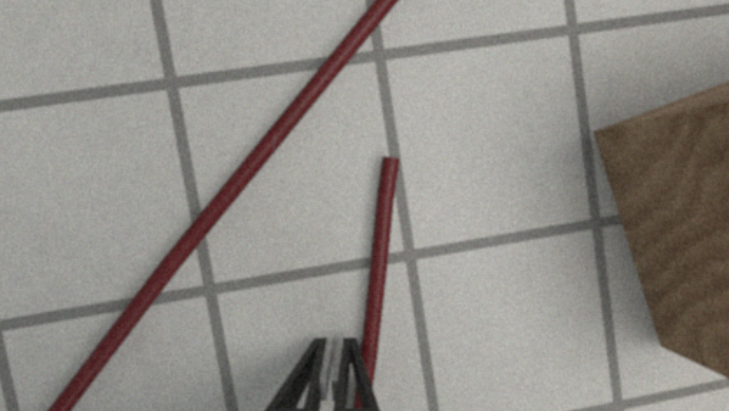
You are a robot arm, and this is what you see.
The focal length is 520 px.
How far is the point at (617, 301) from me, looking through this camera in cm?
In this image, the depth of the point at (617, 301) is roughly 12 centimeters.
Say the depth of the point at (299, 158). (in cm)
The range from the camera to the point at (299, 158) is 11 centimeters.
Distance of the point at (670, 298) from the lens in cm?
The point at (670, 298) sits 11 centimeters from the camera.
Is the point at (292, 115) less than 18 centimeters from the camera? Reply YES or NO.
YES.
